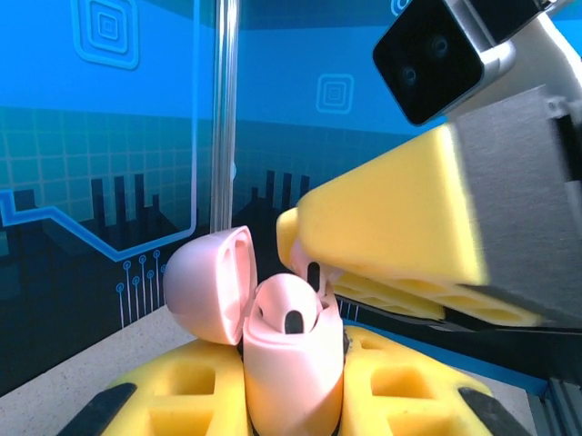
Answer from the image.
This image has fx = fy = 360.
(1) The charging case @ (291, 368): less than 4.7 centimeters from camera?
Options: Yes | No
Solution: No
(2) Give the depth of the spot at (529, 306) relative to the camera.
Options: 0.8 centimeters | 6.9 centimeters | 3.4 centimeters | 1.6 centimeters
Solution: 6.9 centimeters
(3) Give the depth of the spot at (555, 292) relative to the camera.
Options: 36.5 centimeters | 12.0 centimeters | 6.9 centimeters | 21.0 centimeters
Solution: 6.9 centimeters
